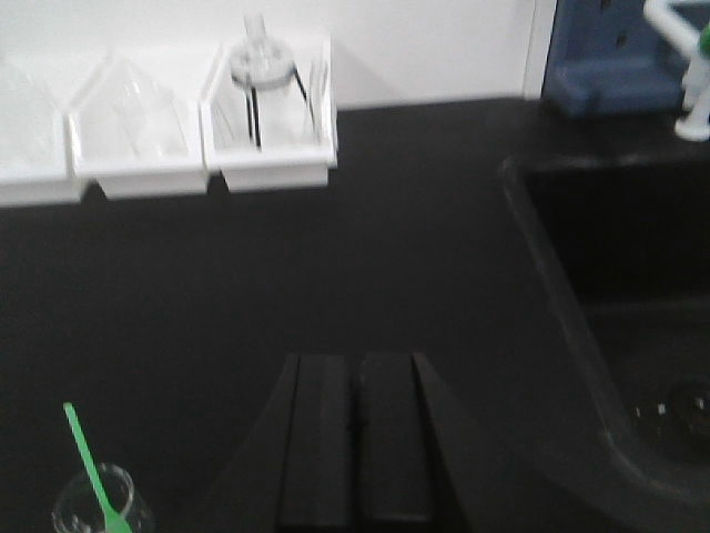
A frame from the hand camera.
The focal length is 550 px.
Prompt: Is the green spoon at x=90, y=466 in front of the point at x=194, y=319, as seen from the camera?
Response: Yes

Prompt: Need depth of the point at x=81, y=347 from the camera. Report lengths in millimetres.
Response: Roughly 532 mm from the viewpoint.

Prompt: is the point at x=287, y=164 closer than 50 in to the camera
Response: Yes

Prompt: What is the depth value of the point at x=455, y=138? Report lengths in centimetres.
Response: Approximately 76.7 cm.

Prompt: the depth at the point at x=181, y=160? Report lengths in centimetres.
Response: Approximately 65.5 cm.

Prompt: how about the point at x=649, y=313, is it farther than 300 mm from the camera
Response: Yes

